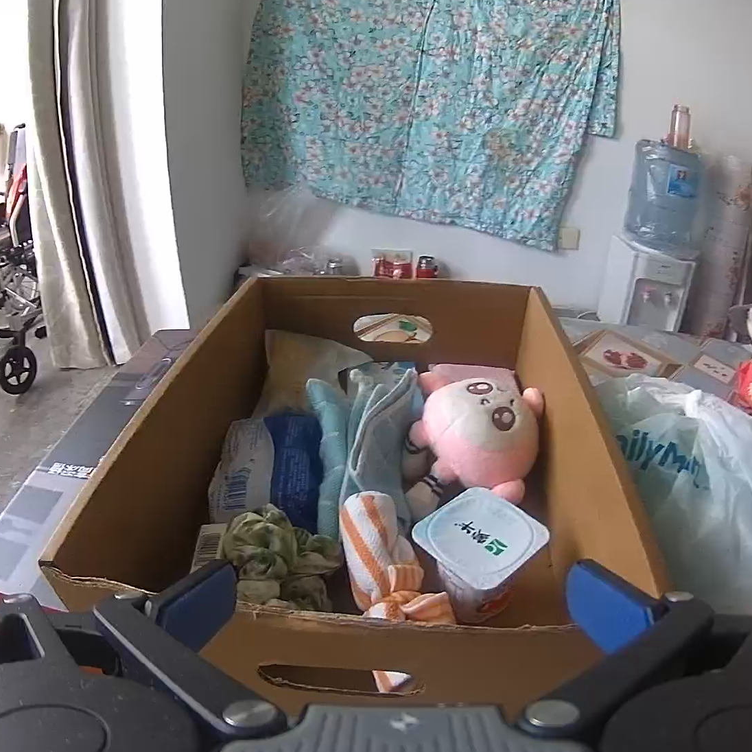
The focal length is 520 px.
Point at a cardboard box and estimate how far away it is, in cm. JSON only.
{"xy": [128, 532], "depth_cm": 29.1}
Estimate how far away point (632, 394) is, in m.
0.389
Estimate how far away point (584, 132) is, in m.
1.517
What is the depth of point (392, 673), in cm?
24.7
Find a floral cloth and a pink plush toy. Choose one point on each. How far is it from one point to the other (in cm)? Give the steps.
Floral cloth: at (429, 99), depth ≈ 155.3 cm
Pink plush toy: at (479, 427), depth ≈ 40.8 cm
Offset across the image ≈ 125.6 cm
Depth offset = 155.3 − 40.8 = 114.5 cm
Total distance = √(offset across the image² + depth offset²) = √(125.6² + 114.5²) = 170.0 cm
